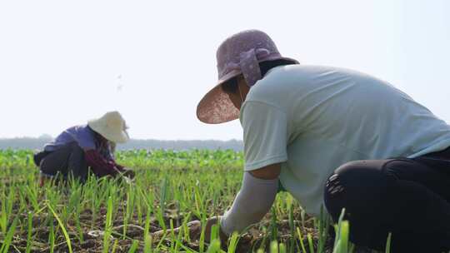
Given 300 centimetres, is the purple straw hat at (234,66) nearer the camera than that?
Yep.

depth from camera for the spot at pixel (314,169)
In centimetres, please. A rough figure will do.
226 centimetres.

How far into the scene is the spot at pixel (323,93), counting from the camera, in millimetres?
2198 millimetres.

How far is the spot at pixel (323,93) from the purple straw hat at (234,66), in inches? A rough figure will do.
14 inches.

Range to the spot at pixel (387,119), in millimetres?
2153 millimetres.

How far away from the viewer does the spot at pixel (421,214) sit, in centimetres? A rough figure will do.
195 centimetres.

